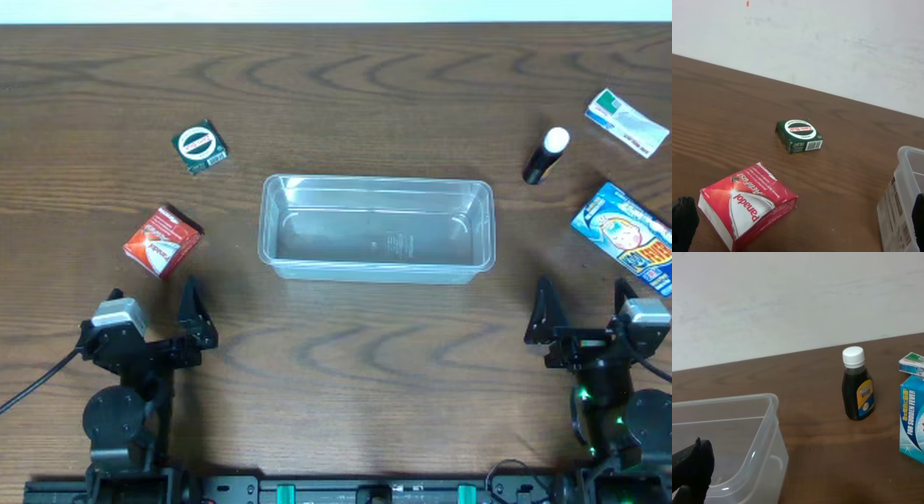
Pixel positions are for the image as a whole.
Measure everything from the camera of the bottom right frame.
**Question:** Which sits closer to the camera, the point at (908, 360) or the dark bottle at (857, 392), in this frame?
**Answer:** the dark bottle at (857, 392)

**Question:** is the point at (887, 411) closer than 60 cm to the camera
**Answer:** yes

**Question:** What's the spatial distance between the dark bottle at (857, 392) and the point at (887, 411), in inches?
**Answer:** Looks like 2.8 in.

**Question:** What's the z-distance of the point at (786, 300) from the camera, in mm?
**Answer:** Approximately 566 mm.

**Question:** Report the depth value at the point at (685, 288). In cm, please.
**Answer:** The depth is 59.3 cm.

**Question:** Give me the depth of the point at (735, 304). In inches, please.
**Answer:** The point at (735, 304) sits about 23.3 in away.

